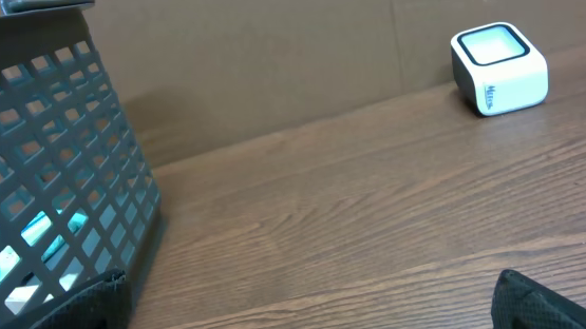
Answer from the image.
Give the depth of pixel (449, 6) relative to the camera. (Unit: cm)
Answer: 53.9 cm
Looking at this photo, would you say pixel (214, 290) is nearer to the camera than the white scanner seen at (499, 71)? (Y/N)
Answer: Y
Now find how far pixel (392, 274) is from pixel (449, 6). (Unit: cm)
Answer: 45.8 cm
Seen from the camera, which is farther off, the basket wall seen at (62, 177) or pixel (157, 18)?
Answer: pixel (157, 18)
Could you tell me how far apart the basket wall seen at (62, 177) and the white scanner seen at (499, 71) really are, in cm?
Answer: 49.1 cm
Which is more close to camera, pixel (392, 274) or pixel (532, 148)?
Answer: pixel (392, 274)
